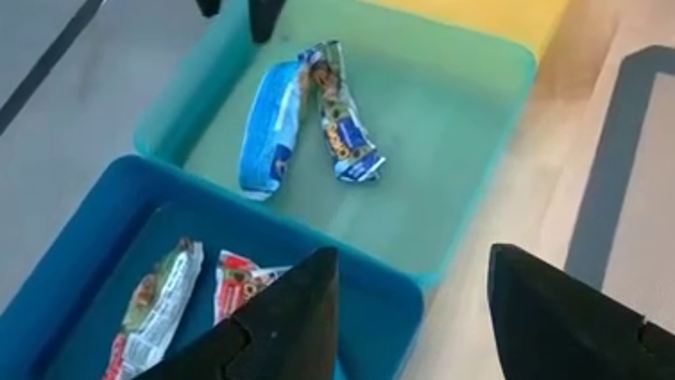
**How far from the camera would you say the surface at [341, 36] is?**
The camera sees the surface at [341, 36] at a depth of 50.2 centimetres.

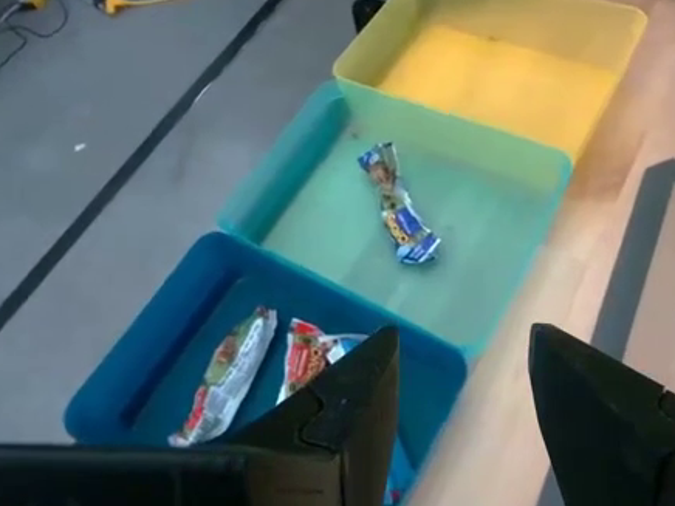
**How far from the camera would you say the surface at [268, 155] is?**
The camera sees the surface at [268, 155] at a depth of 47.4 centimetres.

